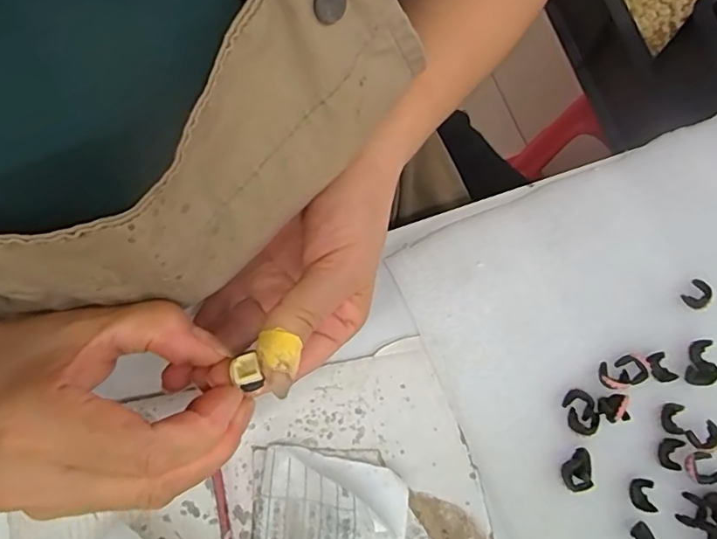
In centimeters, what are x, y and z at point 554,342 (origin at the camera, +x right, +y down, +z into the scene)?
(10.6, 3.9, 29.7)

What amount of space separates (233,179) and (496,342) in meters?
0.170

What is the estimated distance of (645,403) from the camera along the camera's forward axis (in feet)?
0.951

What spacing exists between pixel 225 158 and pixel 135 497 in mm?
120

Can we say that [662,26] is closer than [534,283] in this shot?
No

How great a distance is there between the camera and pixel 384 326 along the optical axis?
0.301 metres

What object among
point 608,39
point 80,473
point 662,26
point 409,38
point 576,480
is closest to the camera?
point 80,473

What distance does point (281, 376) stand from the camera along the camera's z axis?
214 mm

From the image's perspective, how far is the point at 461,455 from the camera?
288 millimetres

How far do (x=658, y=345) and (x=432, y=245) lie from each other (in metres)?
0.132

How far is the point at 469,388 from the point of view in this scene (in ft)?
0.960

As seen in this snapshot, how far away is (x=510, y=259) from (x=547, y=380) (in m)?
0.068

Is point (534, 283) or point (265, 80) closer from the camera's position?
point (265, 80)

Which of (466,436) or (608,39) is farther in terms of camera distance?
(608,39)

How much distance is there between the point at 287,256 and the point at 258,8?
0.377ft

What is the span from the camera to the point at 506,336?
0.976 ft

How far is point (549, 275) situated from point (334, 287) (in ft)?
0.466

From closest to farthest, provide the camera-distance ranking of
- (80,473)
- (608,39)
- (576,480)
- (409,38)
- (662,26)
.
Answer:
1. (80,473)
2. (409,38)
3. (576,480)
4. (608,39)
5. (662,26)

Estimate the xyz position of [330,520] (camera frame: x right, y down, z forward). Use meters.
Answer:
(-0.014, 0.123, 0.272)

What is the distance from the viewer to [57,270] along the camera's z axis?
0.184m

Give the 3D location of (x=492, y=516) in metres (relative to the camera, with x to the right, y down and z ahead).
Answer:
(0.069, 0.126, 0.282)

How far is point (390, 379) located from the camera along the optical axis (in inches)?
11.61

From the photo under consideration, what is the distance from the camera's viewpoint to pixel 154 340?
0.692 ft
